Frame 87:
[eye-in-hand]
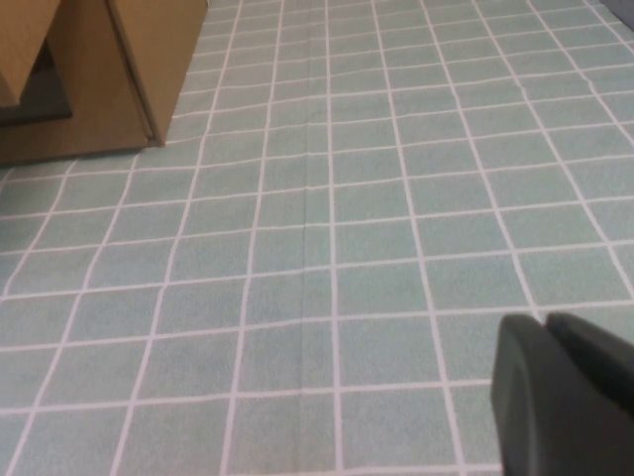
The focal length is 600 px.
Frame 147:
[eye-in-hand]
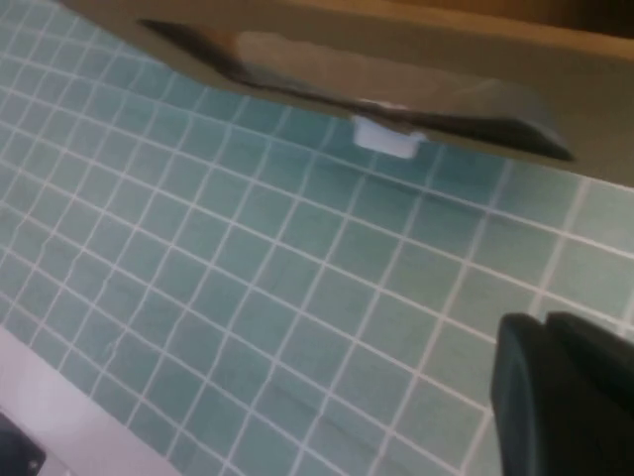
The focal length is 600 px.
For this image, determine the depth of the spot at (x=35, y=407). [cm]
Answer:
51.5 cm.
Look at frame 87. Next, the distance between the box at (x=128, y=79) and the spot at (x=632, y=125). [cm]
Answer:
33.8 cm.
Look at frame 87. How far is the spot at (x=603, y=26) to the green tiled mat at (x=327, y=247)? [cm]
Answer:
35.7 cm.
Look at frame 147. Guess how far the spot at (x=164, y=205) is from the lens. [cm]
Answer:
53.6 cm.
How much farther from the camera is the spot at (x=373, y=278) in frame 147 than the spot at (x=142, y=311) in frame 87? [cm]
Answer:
10.0 cm.
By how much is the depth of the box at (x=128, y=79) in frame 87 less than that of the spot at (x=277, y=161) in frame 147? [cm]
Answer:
8.7 cm.
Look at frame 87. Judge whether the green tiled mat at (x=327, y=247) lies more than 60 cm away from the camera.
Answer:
No.
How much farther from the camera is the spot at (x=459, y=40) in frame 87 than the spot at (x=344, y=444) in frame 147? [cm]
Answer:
14.7 cm.
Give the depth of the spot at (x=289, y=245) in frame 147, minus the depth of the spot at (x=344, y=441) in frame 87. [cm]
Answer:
21.5 cm.
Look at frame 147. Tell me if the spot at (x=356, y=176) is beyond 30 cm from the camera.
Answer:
Yes.
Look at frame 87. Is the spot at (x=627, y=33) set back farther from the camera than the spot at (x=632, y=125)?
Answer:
Yes.
